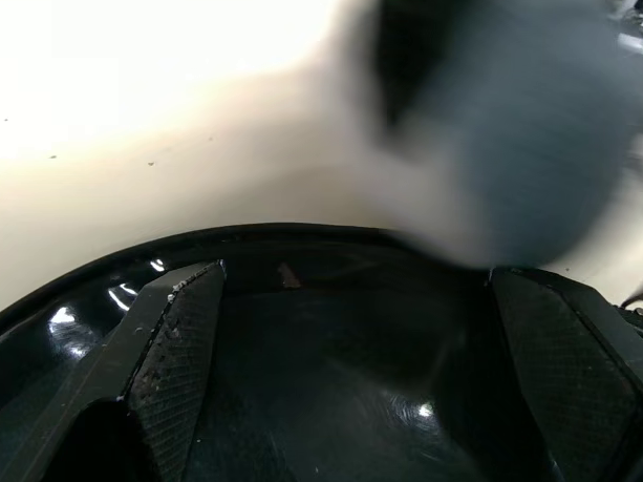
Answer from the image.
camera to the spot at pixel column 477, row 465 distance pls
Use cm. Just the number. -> 8.4
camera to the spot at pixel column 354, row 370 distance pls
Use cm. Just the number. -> 9.3
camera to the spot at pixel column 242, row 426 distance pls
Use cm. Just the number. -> 8.3
